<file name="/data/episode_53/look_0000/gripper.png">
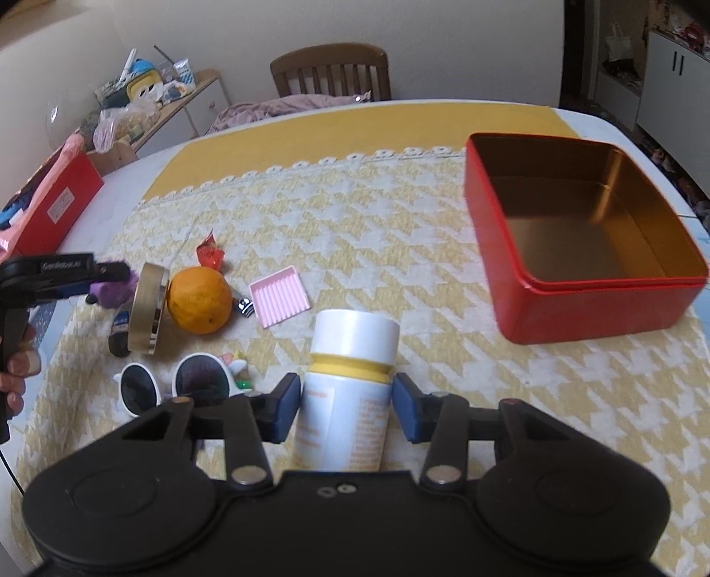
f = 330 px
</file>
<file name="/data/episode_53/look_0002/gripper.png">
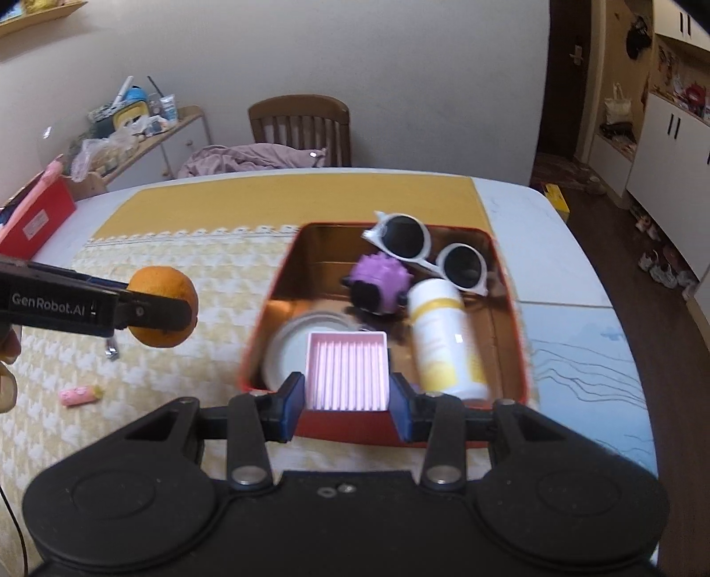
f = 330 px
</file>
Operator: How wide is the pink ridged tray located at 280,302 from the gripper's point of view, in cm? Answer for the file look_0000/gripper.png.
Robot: 4.5 centimetres
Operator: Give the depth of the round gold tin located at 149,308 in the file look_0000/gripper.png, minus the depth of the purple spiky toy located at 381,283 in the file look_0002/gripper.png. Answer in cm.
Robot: -5.2 centimetres
